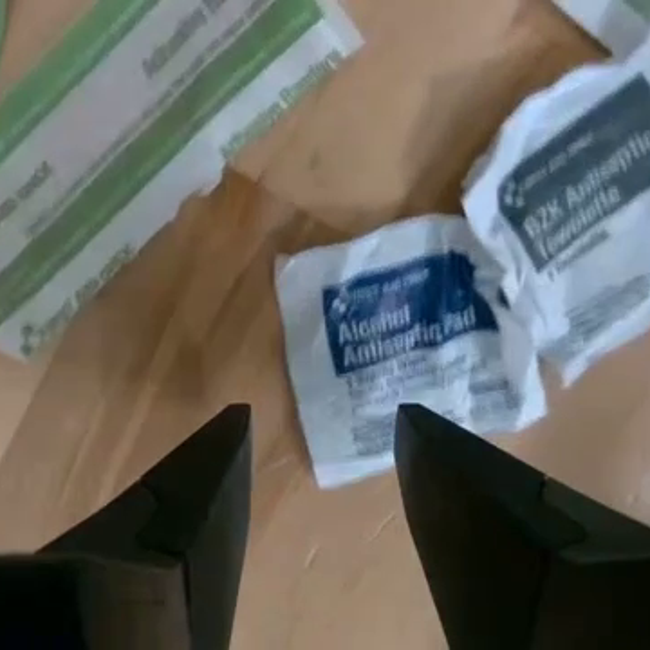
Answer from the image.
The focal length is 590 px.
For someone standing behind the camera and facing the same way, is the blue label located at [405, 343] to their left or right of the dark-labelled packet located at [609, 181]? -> left
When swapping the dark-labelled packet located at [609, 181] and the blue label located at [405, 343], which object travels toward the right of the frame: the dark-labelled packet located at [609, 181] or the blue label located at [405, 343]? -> the blue label
